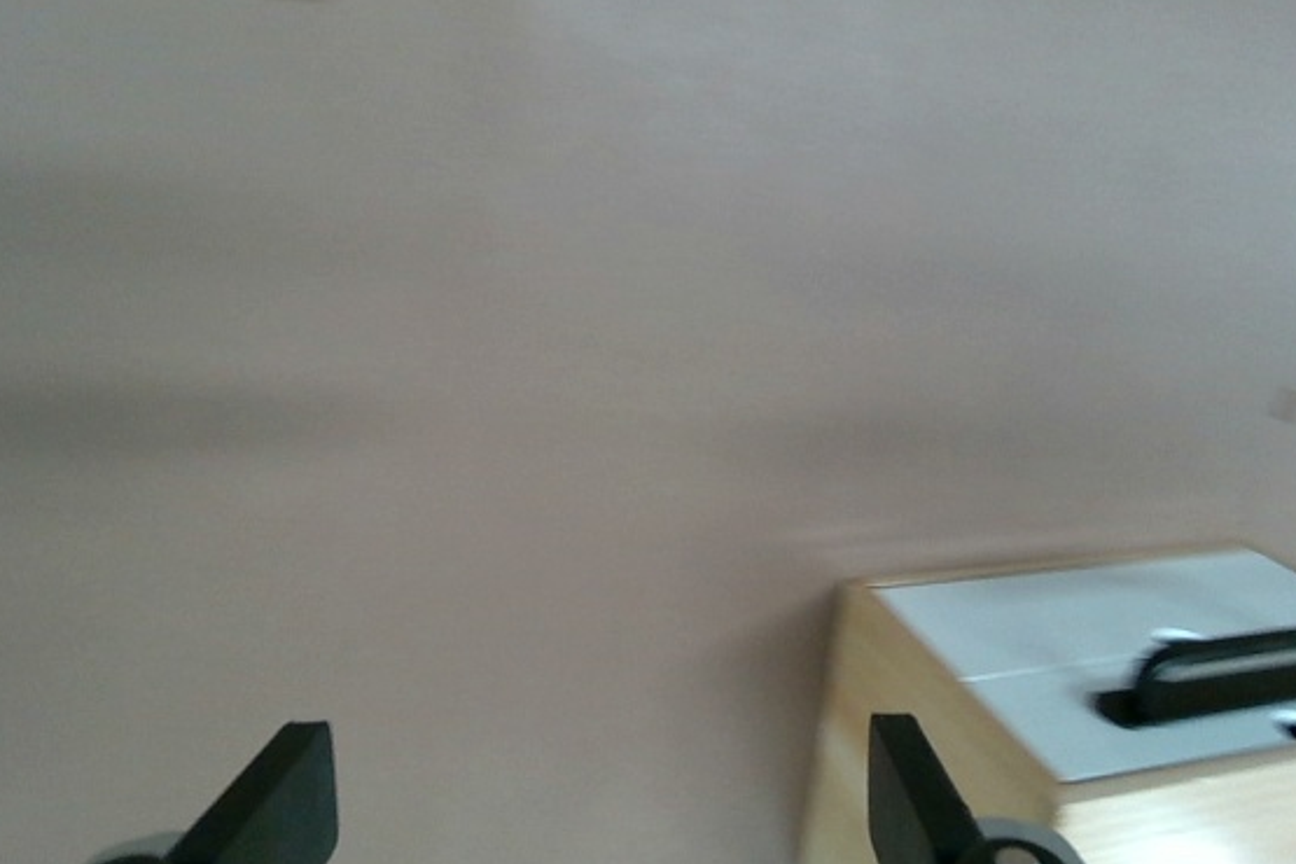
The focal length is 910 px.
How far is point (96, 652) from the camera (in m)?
0.453
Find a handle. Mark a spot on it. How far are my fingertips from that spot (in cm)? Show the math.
Where the fingertips would meet: at (606, 735), depth ≈ 16.4 cm
Handle: at (1234, 673), depth ≈ 46.9 cm
Ahead = object depth − fingertip depth = 46.9 − 16.4 = 30.5 cm
Right of the fingertips ≈ 30.9 cm
Down from the fingertips ≈ 8.5 cm
Straight-line distance = √(ahead² + right² + down²) = √(30.5² + 30.9² + 8.5²) = 44.2 cm
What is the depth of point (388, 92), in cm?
41.1
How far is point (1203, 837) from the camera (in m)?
0.424
